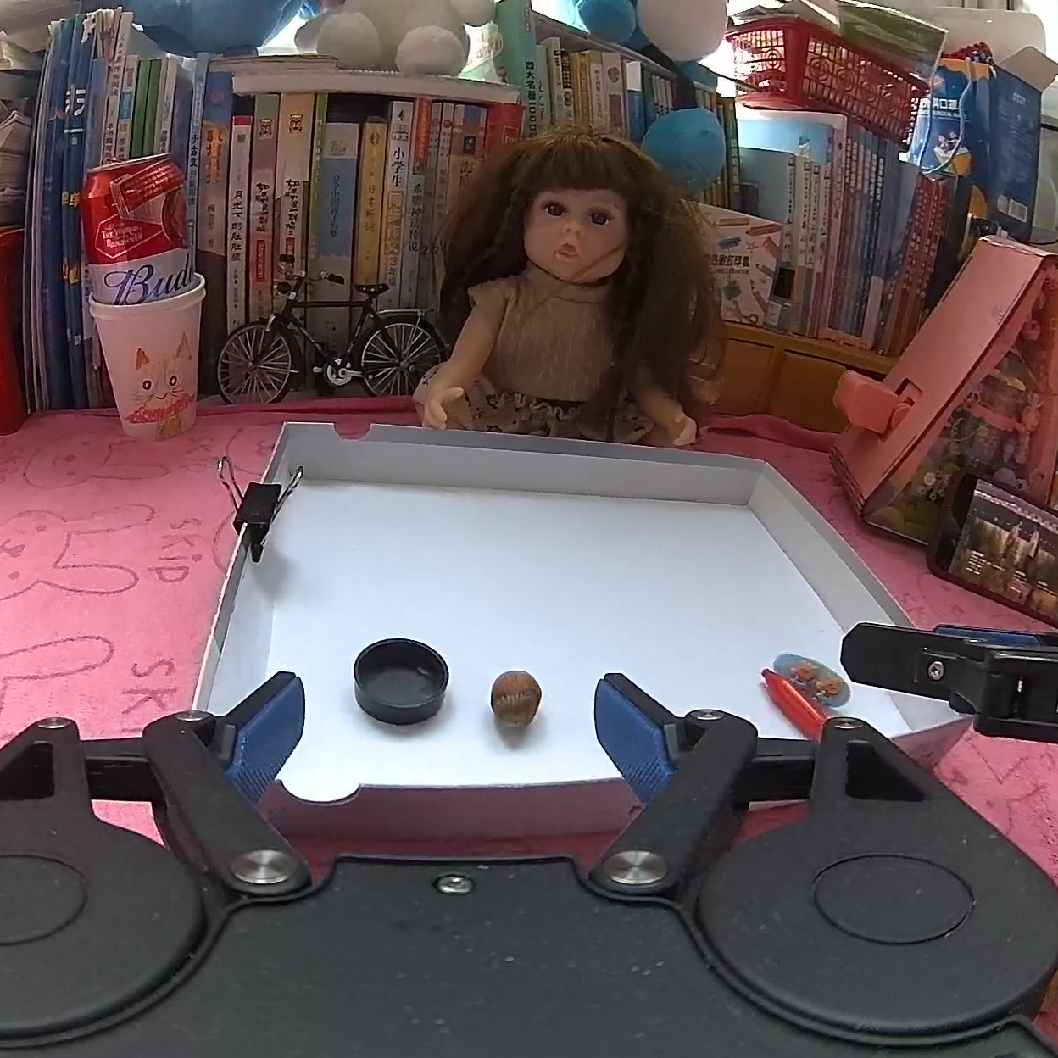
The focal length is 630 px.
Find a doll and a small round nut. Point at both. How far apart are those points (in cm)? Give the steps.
Doll: pixel (577, 297), depth ≈ 37.9 cm
Small round nut: pixel (516, 694), depth ≈ 21.5 cm
Offset across the image ≈ 21.4 cm
Depth offset = 37.9 - 21.5 = 16.4 cm
Straight-line distance = √(offset across the image² + depth offset²) = √(21.4² + 16.4²) = 27.0 cm
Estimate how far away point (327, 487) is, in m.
0.348
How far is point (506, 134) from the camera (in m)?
0.393
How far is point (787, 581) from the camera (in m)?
0.325
